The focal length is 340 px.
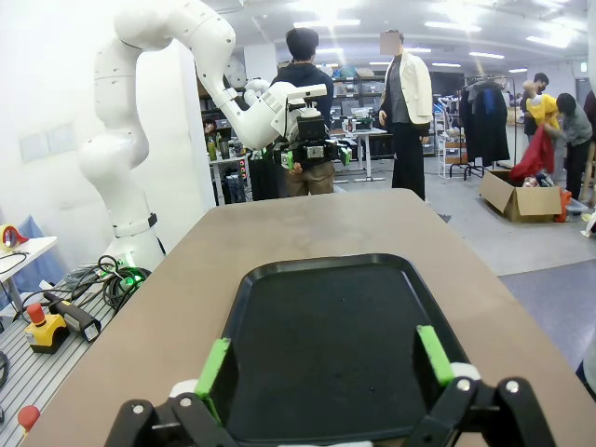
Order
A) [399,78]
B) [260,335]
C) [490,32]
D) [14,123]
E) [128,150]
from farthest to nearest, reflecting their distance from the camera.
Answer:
[490,32] > [399,78] > [14,123] > [128,150] > [260,335]

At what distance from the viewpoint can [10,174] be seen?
1.878 metres

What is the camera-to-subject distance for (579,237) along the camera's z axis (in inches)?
88.80

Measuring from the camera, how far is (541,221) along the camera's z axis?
2732 millimetres

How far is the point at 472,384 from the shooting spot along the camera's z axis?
81 mm

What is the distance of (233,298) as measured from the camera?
1.545 feet

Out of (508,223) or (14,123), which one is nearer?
(14,123)

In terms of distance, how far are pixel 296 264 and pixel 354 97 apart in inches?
190.53

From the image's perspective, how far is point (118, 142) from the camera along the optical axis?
0.722 m

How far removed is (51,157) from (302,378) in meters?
2.356

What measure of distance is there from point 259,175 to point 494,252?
2.226 meters

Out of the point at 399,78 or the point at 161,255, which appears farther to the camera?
the point at 399,78

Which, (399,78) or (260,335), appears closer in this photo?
(260,335)

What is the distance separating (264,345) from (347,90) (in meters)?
5.090

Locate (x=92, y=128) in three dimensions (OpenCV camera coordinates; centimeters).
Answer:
(-125.4, -66.9, 181.3)

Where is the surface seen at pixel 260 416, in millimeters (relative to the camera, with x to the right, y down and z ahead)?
(-28, 159, 267)

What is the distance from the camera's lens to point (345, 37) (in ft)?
15.279

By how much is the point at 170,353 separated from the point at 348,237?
1.230 ft

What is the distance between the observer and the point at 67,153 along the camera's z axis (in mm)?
1862

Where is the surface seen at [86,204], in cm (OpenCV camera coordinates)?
(-138.9, -20.2, 200.1)

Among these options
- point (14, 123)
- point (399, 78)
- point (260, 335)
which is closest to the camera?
point (260, 335)

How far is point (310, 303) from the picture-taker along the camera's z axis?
1.410ft

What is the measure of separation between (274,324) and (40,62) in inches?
95.26
